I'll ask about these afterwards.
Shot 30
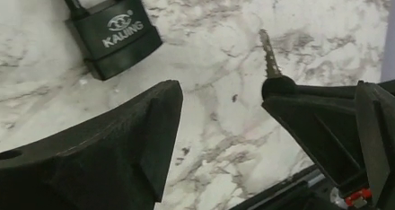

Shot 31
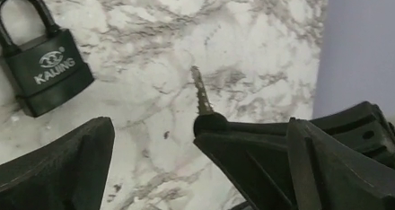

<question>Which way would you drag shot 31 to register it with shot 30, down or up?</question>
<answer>up</answer>
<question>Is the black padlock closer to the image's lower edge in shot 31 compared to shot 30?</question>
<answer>yes</answer>
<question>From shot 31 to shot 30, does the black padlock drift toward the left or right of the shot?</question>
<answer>right</answer>
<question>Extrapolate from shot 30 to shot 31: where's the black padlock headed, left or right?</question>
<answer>left</answer>
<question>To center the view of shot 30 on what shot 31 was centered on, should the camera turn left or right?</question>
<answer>right</answer>
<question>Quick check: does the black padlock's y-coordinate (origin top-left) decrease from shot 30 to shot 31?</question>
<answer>no</answer>
